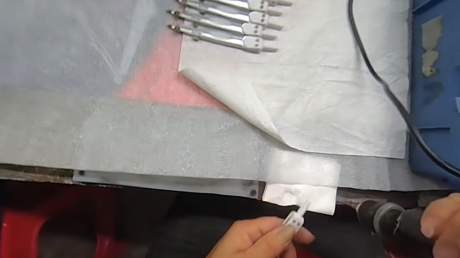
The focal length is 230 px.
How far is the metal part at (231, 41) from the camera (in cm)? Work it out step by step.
Edge pixels: (168, 27), (277, 49)
Actual size ~ 13.2 cm
Size in pixels = sqrt((277 - 168)**2 + (49 - 27)**2) = 111 px
Depth = focal length * actual size / size in pixels = 230 * 13.2 / 111 = 27.4 cm
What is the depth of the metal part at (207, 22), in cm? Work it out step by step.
Edge pixels: (175, 16), (275, 36)
Actual size ~ 12.1 cm
Size in pixels = sqrt((275 - 175)**2 + (36 - 16)**2) = 102 px
Depth = focal length * actual size / size in pixels = 230 * 12.1 / 102 = 27.3 cm
